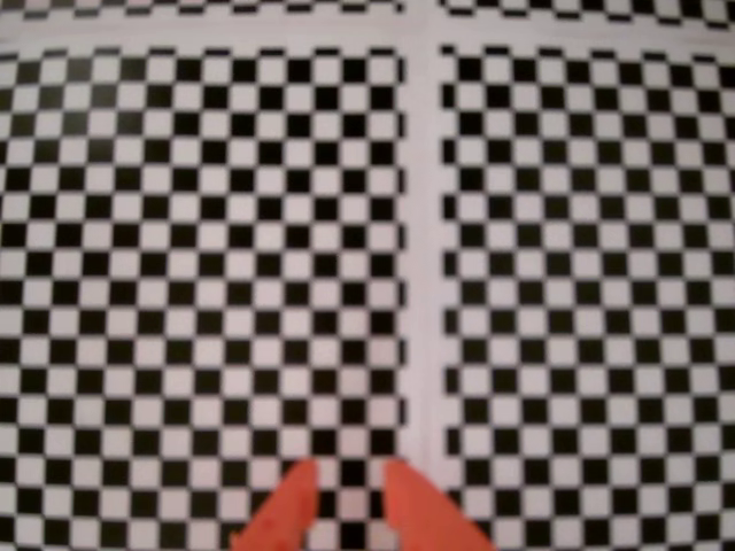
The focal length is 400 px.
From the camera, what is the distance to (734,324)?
3.58 inches

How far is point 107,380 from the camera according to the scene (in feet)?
0.291

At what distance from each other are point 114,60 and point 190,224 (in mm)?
43

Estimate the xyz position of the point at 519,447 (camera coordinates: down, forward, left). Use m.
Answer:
(0.037, 0.089, -0.034)

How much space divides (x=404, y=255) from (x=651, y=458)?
0.234 ft

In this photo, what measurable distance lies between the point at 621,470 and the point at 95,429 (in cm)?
11.6

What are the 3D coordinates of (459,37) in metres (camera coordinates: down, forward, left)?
(-0.058, 0.095, -0.022)

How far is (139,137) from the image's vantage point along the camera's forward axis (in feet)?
0.304

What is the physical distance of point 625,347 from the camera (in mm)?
90

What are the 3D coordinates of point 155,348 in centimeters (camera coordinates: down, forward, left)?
(1.5, 8.9, 4.7)

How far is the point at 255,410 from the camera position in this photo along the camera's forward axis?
0.291 feet

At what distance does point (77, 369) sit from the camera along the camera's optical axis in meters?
0.089

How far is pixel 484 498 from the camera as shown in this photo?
88 mm

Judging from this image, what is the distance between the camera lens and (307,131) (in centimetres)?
9.3

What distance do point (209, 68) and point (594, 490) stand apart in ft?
0.426

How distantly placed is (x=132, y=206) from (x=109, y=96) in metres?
0.027

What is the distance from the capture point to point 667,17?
96mm

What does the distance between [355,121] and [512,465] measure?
8.6 centimetres
